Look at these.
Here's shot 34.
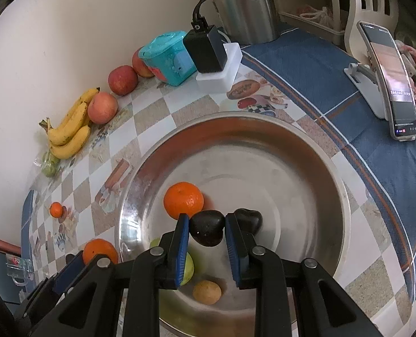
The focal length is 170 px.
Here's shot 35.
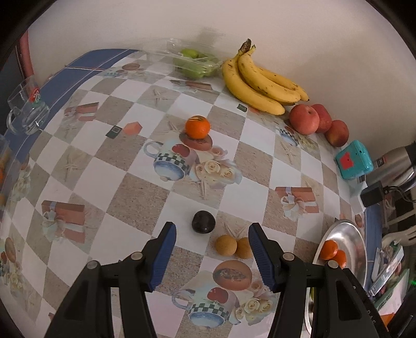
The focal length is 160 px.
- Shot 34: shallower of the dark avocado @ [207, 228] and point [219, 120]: the dark avocado @ [207, 228]
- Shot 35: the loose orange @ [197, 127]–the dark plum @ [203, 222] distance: 13.2 centimetres
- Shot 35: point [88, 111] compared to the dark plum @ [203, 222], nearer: the dark plum @ [203, 222]
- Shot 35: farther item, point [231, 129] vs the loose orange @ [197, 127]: point [231, 129]
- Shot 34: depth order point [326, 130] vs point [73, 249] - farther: point [73, 249]
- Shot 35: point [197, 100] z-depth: 27.6 centimetres
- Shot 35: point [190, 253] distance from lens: 17.7 centimetres
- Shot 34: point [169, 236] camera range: 9.6 centimetres
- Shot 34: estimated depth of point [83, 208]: 25.7 centimetres
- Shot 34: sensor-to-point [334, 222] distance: 11.2 centimetres
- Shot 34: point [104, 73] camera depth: 35.7 centimetres
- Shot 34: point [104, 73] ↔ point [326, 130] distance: 50.5 centimetres
